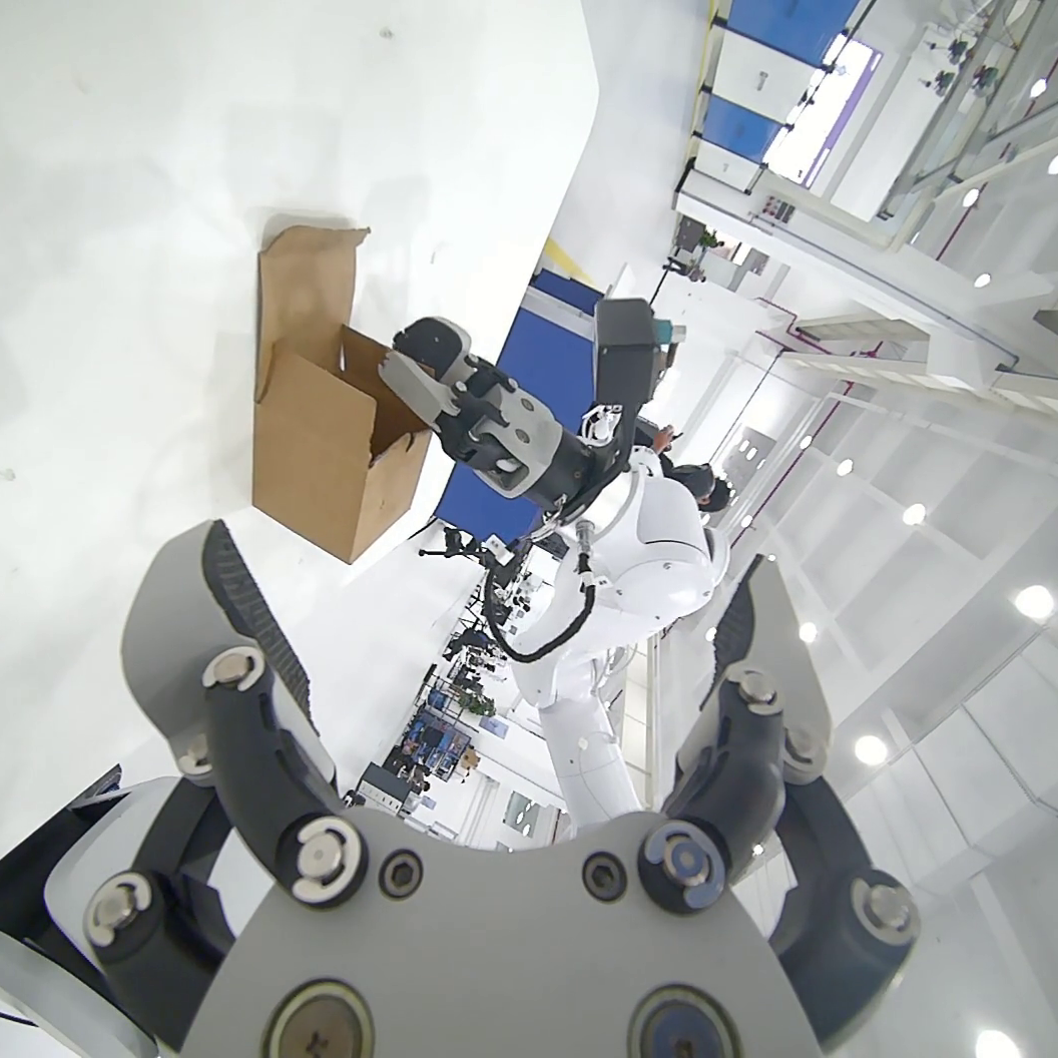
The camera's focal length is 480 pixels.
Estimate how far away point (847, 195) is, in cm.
449.0
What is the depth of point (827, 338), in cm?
584.8
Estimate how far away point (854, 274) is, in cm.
437.9
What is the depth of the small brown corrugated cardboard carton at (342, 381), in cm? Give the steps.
Physical size ≈ 19.8 cm
Opposite edges: (336, 557), (348, 229)
Size in the image = √((348 − 336)² + (557 − 229)²) = 328 px
Distance = focal length × physical size / size in the image = 480 × 19.8 / 328 = 29.0 cm
